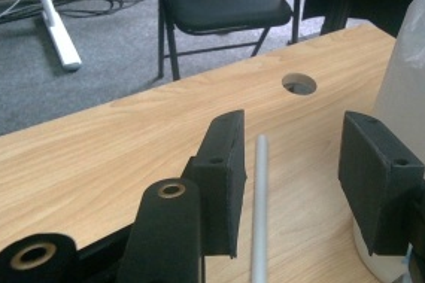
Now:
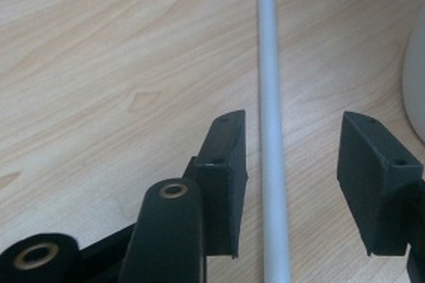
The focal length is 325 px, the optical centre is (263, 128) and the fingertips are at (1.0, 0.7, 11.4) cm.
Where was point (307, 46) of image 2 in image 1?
[289, 190]
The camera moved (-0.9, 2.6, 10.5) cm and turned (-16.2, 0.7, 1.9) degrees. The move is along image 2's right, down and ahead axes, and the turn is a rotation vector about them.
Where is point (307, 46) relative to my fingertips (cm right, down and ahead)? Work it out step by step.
Same point in image 1: (289, 190)
Lens distortion: small
Corrected for the turn = (289, 190) rotated by (16.2, -0.7, -1.9) degrees = (285, 96)
Disparity in y = 96 - 46 = 50 px
Pixels from centre = 96 - 128 = -32 px
Depth = (focal length * move down - pixels from centre * move ahead) / disparity = (325 * 2.6 - (-32) * 10.5) / 50 = (845 - (-336)) / 50 = 1181 / 50 = 23.6 cm
Right of the camera = (x - centre x) * depth / focal length = (307 - 263) * 23.6 / 325 = 3.2 cm
Down from the camera = (y - centre y) * depth / focal length = (46 - 128) * 23.6 / 325 = -6.0 cm
From the fingertips = (right, down, depth) - fingertips = (3.2, -6.0, 23.6) - (1.0, 0.7, 11.4) = (2.2, -6.7, 12.2) cm
Is that point where the fingertips would close? no
